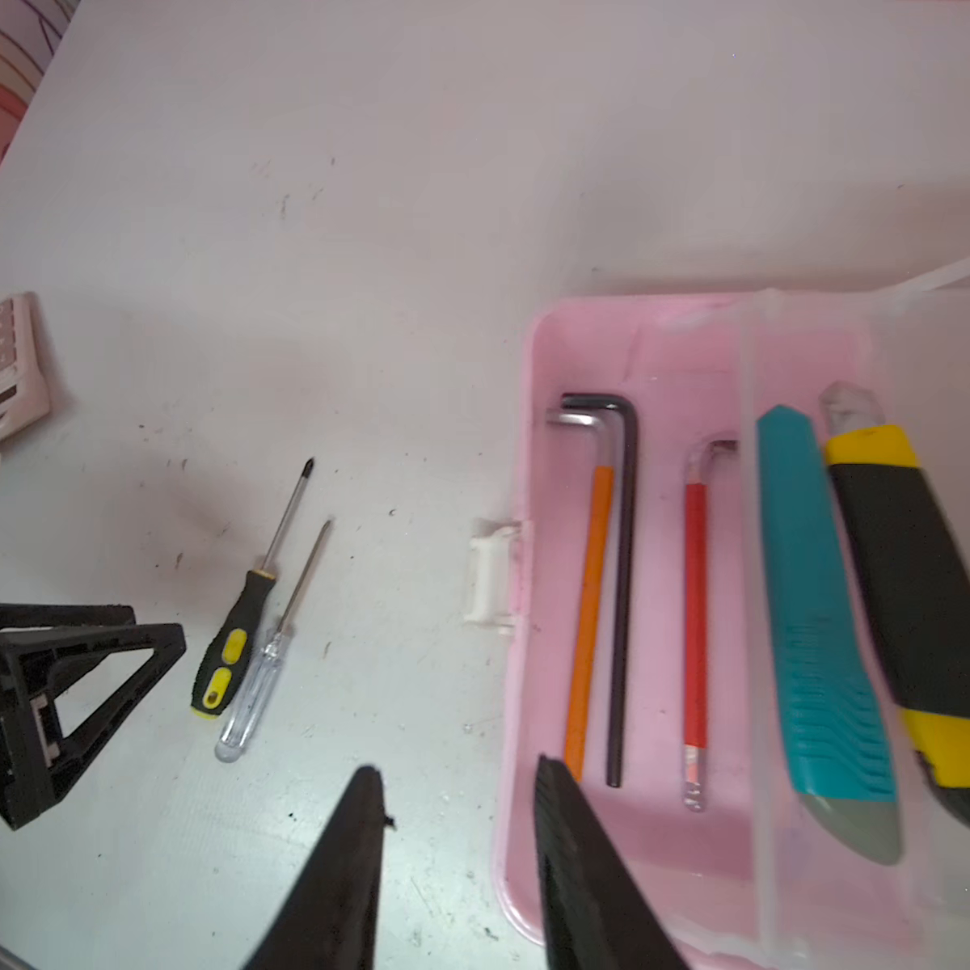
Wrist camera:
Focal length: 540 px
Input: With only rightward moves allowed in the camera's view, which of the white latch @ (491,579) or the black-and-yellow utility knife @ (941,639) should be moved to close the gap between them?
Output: the white latch
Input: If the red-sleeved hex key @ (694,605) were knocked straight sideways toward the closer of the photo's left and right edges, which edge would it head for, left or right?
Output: right
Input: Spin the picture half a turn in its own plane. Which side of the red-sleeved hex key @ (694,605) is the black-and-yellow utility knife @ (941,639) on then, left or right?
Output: left
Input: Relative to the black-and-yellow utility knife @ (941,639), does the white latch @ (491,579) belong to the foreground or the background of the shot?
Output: the background
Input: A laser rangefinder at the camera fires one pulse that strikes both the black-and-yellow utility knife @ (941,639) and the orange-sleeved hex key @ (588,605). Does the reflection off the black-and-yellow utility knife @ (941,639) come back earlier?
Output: yes
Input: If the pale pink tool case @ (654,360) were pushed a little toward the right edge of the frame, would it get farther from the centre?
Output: yes
